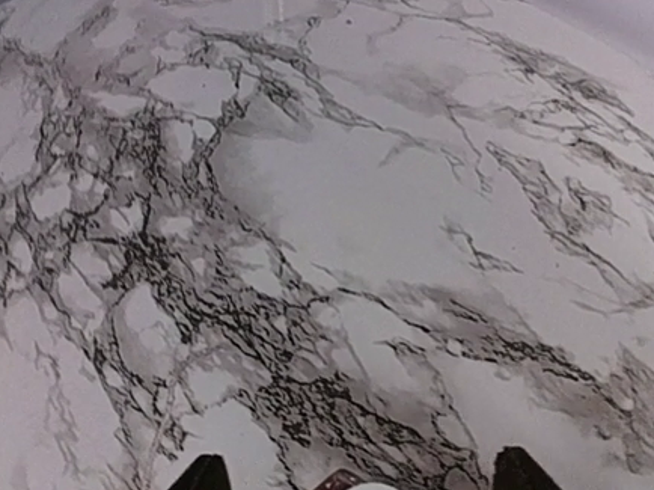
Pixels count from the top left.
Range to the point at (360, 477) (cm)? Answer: About 14.7 cm.
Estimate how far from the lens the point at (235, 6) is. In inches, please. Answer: I'd say 12.9 in.
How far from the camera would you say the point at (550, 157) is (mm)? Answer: 230 mm or so.
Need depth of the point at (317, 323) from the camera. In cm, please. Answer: I'd say 18.0 cm.
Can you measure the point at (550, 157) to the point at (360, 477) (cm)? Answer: 17.0 cm or so.
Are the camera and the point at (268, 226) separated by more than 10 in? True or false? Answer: False
